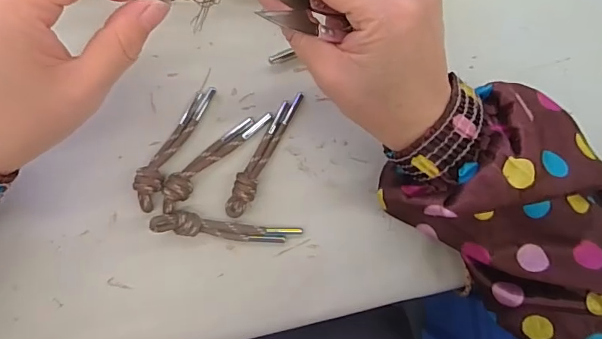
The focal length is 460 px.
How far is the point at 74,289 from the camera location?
0.281 metres

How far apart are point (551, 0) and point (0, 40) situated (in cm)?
35.3

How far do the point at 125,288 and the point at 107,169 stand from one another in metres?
0.075

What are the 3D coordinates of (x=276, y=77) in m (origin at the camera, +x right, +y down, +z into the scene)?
(-0.016, -0.061, 0.303)

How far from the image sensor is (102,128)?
11.22 inches

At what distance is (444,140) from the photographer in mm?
237

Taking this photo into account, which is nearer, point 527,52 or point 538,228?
point 538,228

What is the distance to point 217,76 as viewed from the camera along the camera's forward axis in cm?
30.0

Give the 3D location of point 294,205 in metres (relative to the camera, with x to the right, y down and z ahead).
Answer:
(-0.005, 0.024, 0.303)

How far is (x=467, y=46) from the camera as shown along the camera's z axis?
331 mm

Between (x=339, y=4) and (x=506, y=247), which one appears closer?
(x=339, y=4)

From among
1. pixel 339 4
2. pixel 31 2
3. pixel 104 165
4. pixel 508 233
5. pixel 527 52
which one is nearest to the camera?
pixel 31 2

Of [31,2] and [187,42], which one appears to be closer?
[31,2]

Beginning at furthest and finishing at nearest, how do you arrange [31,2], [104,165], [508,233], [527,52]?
[527,52]
[104,165]
[508,233]
[31,2]

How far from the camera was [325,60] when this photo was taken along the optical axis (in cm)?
22.4

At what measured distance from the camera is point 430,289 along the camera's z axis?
1.014 ft

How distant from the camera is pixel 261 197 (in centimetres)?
30.0

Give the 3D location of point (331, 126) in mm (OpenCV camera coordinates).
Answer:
(21, -29, 309)

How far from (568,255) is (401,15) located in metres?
0.167

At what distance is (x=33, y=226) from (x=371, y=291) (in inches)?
8.48

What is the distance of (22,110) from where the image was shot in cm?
18.7

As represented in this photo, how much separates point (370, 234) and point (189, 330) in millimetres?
132

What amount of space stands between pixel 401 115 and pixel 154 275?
0.592ft
